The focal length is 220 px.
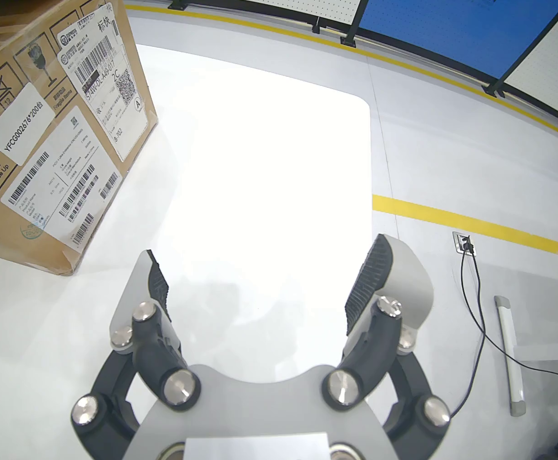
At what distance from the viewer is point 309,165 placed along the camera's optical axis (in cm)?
31.5

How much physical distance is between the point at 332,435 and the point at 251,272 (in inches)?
7.51

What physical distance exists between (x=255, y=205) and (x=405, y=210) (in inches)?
41.02

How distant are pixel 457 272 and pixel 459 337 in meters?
0.282

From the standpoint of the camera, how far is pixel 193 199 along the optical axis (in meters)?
0.260

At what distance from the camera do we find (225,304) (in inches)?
8.67

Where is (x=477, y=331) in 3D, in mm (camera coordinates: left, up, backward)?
(-805, -412, -859)

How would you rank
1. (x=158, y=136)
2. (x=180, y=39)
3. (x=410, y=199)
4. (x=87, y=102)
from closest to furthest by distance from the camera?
(x=87, y=102), (x=158, y=136), (x=410, y=199), (x=180, y=39)

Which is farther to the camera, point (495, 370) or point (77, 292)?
point (495, 370)

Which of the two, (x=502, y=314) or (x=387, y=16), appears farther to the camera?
(x=387, y=16)

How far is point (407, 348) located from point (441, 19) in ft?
8.091

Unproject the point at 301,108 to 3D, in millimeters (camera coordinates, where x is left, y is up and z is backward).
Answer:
(-39, 205, -367)

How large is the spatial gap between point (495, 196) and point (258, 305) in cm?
168.7

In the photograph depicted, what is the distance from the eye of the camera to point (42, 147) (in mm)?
151

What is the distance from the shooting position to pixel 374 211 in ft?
3.425

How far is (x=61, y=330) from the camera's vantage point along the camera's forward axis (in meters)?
0.185

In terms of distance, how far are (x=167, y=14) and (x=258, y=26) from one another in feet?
2.441

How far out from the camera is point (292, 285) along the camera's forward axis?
0.787 ft

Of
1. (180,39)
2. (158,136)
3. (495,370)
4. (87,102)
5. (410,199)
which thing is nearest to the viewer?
(87,102)

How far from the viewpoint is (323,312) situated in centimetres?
23.4

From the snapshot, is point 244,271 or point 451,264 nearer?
point 244,271

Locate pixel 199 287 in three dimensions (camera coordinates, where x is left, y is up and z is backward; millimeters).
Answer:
(80, -60, -223)

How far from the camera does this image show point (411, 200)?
1117 millimetres
